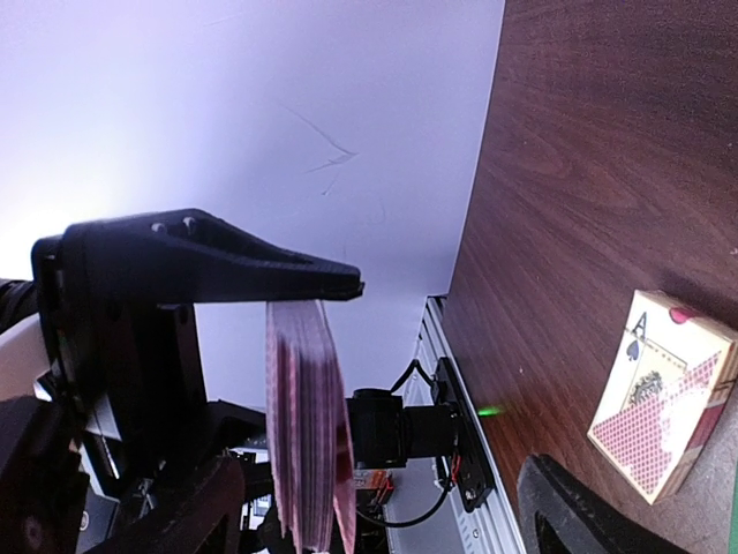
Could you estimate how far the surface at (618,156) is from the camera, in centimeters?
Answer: 20.4 centimeters
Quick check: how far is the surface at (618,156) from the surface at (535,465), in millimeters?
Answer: 202 millimeters
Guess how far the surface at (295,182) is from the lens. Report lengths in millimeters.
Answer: 489 millimeters
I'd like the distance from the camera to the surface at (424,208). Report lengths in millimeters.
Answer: 525 millimeters
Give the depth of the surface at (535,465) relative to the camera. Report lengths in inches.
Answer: 3.5 inches
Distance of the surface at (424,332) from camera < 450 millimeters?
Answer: no
